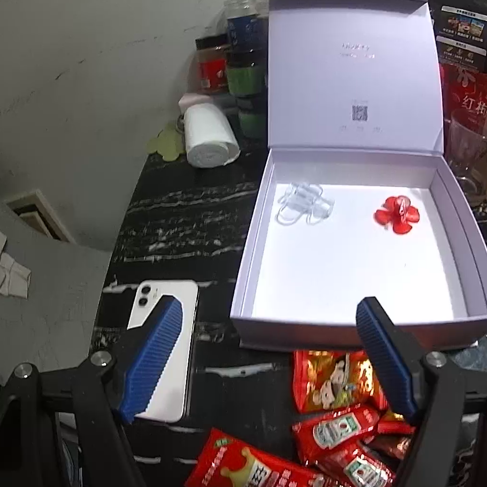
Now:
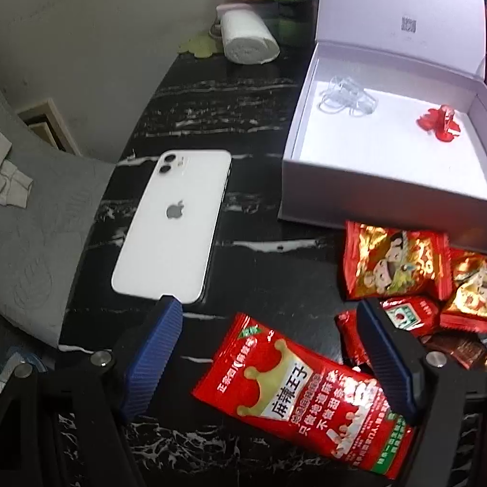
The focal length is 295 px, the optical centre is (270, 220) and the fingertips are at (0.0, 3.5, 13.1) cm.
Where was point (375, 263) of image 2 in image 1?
[322, 383]
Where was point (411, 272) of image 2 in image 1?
[351, 391]
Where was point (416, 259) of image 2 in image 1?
[356, 380]
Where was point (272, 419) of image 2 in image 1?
out of view
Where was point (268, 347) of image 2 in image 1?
[236, 454]
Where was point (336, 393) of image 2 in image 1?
[290, 485]
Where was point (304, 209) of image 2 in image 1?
[260, 340]
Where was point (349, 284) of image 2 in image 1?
[299, 402]
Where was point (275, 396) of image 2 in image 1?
out of view
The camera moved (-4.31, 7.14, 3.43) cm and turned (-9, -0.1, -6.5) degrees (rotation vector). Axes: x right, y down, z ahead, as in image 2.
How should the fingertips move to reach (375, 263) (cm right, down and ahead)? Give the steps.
Same point in image 1: (322, 383)
Lens distortion: large, but it has little effect on this depth
With the camera's turn undone = (322, 383) rotated by (9, 0.1, 6.5) degrees = (304, 331)
Parallax in x = 304 - 375 = -71 px
Pixels from centre = 304 - 270 = 34 px
Depth = (focal length · move right - pixels from centre · move ahead) / parallax = (295 · (-4.31) - 34 · 3.43) / (-71) = (-1271.45 - 116.62) / (-71) = -1388.07 / (-71) = 19.6 cm
Right of the camera ≈ 7.4 cm
Down from the camera ≈ 3.0 cm
Offset = (right, down, depth) - fingertips = (7.4, 3.0, 19.6) - (0.0, 3.5, 13.1) = (7.4, -0.5, 6.5) cm
Is that point where the fingertips would close? no
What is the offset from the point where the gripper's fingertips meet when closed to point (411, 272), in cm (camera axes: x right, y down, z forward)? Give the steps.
Same point in image 1: (351, 391)
Lens distortion: large, but it has little effect on this depth
With the camera's turn undone = (351, 391) rotated by (9, 0.1, 6.5) degrees = (330, 341)
Parallax in x = 330 - 411 = -81 px
Pixels from centre = 330 - 270 = 60 px
Depth = (focal length · move right - pixels from centre · move ahead) / parallax = (295 · (-4.31) - 60 · 3.43) / (-81) = (-1271.45 - 205.8) / (-81) = -1477.25 / (-81) = 18.2 cm
Right of the camera ≈ 9.5 cm
Down from the camera ≈ 3.6 cm
Offset = (right, down, depth) - fingertips = (9.5, 3.6, 18.2) - (0.0, 3.5, 13.1) = (9.5, 0.1, 5.1) cm
Is that point where the fingertips would close? no
